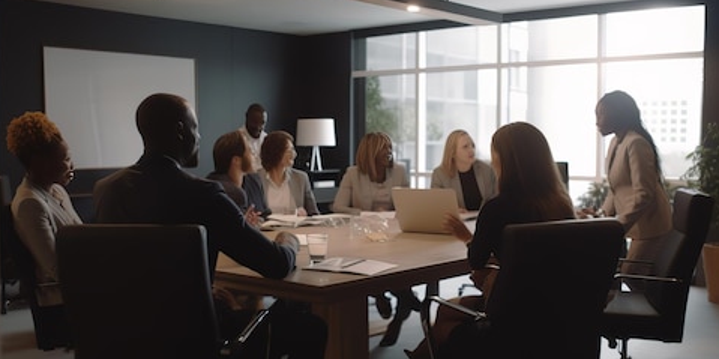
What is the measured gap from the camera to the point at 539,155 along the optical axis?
286 centimetres

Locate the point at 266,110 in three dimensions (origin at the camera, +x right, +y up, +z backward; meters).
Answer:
(-1.16, 0.86, -10.17)

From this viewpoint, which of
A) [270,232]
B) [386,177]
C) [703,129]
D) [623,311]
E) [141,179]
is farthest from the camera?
[703,129]

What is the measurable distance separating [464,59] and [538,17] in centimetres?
108

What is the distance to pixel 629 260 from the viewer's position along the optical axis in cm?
382

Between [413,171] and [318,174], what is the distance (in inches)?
45.5

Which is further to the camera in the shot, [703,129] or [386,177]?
[703,129]

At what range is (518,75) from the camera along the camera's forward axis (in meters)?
8.81

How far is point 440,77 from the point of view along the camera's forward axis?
950cm

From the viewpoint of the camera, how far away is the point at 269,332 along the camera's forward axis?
2626 mm

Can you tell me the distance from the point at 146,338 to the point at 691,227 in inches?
87.7

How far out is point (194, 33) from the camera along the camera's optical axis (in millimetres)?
9387

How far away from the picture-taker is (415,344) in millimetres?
4899

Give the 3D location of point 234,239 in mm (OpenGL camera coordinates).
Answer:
(-380, -183, -2478)

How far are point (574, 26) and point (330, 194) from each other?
3.18 meters

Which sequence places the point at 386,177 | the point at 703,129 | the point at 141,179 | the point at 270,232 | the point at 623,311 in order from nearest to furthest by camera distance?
1. the point at 141,179
2. the point at 623,311
3. the point at 270,232
4. the point at 386,177
5. the point at 703,129

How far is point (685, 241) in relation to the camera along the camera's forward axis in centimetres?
332

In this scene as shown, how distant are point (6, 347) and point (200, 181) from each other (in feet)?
10.6

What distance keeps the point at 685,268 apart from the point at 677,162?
4774 mm

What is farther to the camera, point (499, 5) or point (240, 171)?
point (499, 5)

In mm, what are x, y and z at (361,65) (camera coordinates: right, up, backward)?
(19, 1424, -10151)

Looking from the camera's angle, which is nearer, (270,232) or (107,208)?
(107,208)

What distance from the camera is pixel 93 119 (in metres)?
8.36
